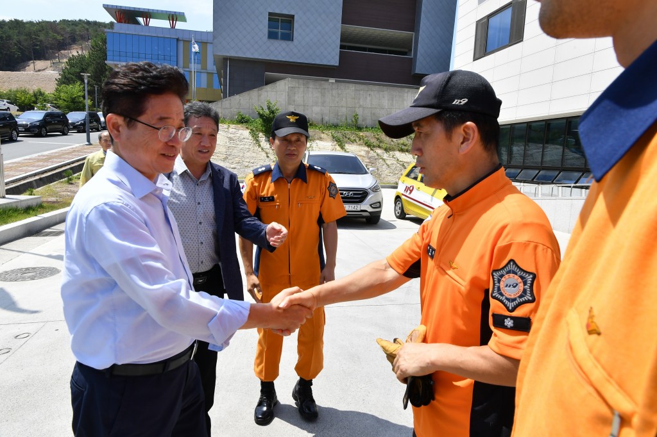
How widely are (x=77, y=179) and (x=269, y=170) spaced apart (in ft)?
44.8

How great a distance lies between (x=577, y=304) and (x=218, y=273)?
8.69ft

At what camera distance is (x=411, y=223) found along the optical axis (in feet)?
35.9

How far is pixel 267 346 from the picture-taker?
126 inches

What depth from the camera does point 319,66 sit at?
1310 inches

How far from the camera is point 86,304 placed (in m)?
1.56

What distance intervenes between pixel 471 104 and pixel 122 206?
1.35 m

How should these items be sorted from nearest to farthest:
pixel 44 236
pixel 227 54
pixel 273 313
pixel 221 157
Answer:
pixel 273 313
pixel 44 236
pixel 221 157
pixel 227 54

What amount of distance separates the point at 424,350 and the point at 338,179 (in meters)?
8.92

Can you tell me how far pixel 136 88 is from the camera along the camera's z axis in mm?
1693

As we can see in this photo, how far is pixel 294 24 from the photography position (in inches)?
1247

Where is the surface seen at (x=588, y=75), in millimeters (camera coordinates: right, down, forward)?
(7842, -4314, 12484)

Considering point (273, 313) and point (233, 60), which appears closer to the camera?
point (273, 313)

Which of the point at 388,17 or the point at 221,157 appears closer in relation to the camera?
the point at 221,157

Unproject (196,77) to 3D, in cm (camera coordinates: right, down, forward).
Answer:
(-1896, -2034, 5941)

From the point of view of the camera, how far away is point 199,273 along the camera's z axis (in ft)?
9.34

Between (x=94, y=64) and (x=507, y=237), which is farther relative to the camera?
(x=94, y=64)

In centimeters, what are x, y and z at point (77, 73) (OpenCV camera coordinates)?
(-4533, -2629, 7475)

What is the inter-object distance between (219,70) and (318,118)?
18710 millimetres

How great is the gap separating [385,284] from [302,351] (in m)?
1.51

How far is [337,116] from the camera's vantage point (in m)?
24.8

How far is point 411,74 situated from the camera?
113 feet

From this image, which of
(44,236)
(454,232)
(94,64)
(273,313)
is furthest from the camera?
(94,64)
